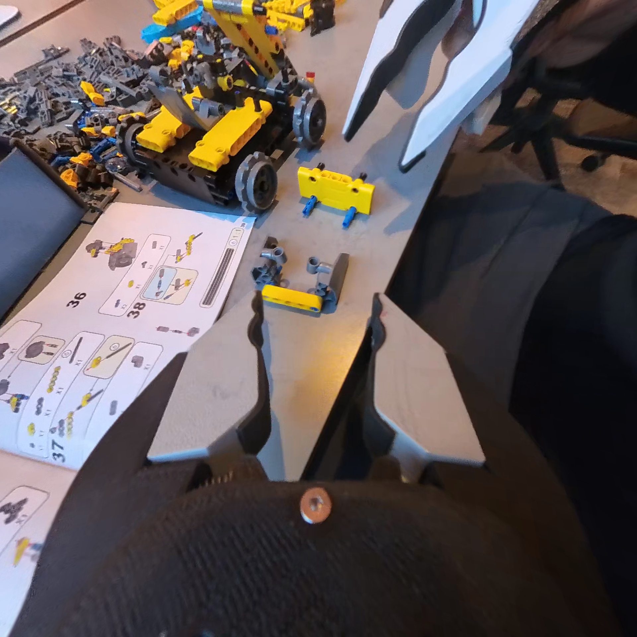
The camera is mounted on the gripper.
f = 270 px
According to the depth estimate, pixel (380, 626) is 1.5 inches from the camera.
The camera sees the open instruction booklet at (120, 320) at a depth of 6.6 inches.
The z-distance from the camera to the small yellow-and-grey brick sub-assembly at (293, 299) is 6.5 inches.
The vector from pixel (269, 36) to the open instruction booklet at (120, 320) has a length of 8.9 inches.
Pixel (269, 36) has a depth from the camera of 7.6 inches.
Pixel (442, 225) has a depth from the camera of 11.4 inches.
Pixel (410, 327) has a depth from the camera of 4.1 inches.
